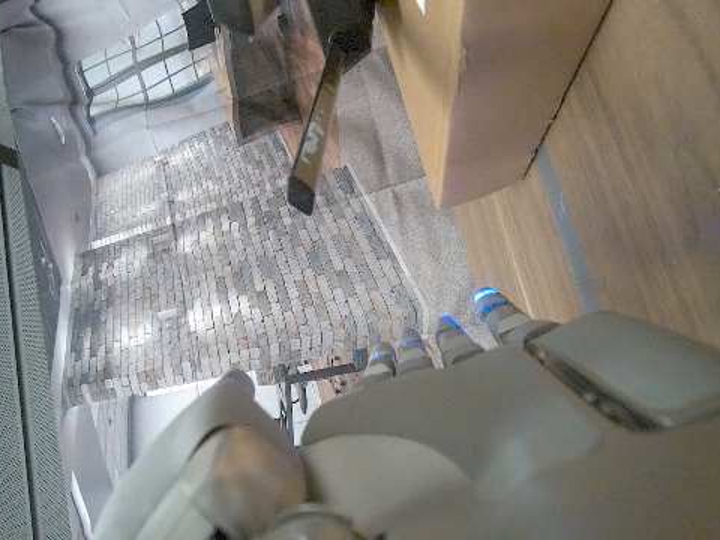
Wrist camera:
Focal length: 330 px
Query: Can you tell how much farther the camera is from point (195, 318) than from point (660, 225)? Give it in m. Number only.
Result: 0.424
Query: Can you tell how much farther the camera is from point (2, 86) than from point (230, 155)? Give it in m. Number only.
Result: 0.454
Query: Can you tell how much farther the camera is from point (569, 276) than from point (531, 95)? Give it in m. Number only.
Result: 0.055
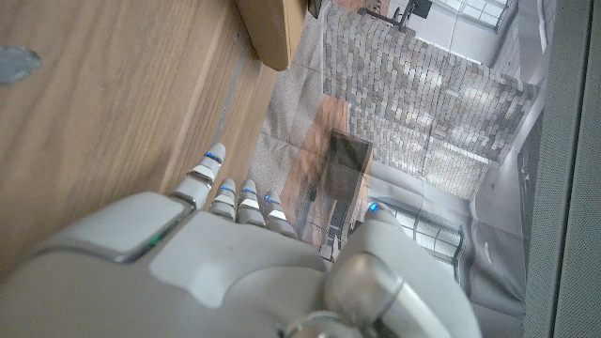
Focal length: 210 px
Query: Can you tell how much farther the camera is from point (503, 45) than from point (157, 35)? Give it in m. Number only.
Result: 0.538
Query: Can you tell how much farther the camera is from point (456, 207) than from point (288, 33)? Give it in m. Number only.
Result: 0.322
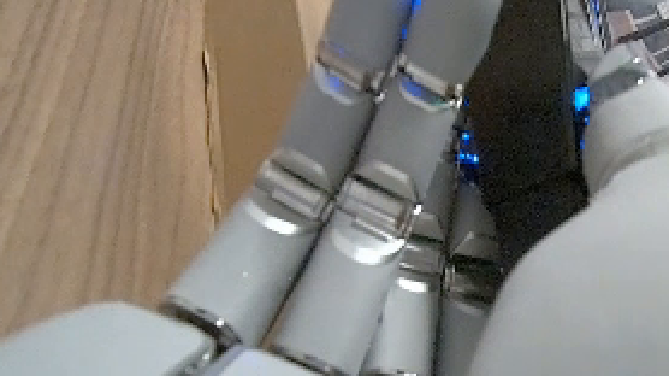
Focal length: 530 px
Query: Can you tell how much farther the camera is from point (273, 18) than from point (70, 181)? Give it in m. Number only.
Result: 0.079
